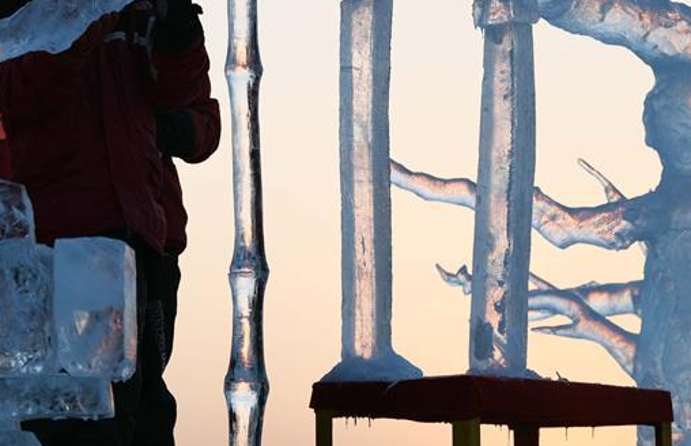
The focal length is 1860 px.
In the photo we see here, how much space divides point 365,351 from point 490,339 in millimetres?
834

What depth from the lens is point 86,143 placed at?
146 inches

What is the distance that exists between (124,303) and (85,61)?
0.72 metres

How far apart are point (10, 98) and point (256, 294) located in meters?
0.74

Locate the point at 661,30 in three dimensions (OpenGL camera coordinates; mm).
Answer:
(1353, 824, -7947)

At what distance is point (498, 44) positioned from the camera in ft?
17.1

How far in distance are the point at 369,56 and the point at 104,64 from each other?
1.00m

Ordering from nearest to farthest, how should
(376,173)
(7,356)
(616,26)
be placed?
(7,356), (376,173), (616,26)

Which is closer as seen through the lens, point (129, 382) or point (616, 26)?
point (129, 382)

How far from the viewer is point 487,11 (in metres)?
5.29

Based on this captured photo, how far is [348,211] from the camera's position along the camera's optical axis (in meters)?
4.53

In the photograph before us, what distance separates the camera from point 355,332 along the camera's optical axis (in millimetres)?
4387

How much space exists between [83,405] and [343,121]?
5.13 ft

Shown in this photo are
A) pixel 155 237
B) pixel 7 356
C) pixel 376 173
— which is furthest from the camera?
pixel 376 173

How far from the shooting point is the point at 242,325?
13.5 feet

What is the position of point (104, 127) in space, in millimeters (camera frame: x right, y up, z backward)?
(-485, 193, -3732)

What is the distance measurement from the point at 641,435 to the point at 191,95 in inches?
211

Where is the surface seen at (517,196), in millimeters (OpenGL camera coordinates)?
(483, 74, -5218)

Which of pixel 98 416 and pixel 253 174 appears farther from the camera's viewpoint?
pixel 253 174

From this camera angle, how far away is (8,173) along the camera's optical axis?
339 centimetres

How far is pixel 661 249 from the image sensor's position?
8468mm

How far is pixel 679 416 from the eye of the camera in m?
8.36

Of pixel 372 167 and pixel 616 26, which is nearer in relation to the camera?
pixel 372 167
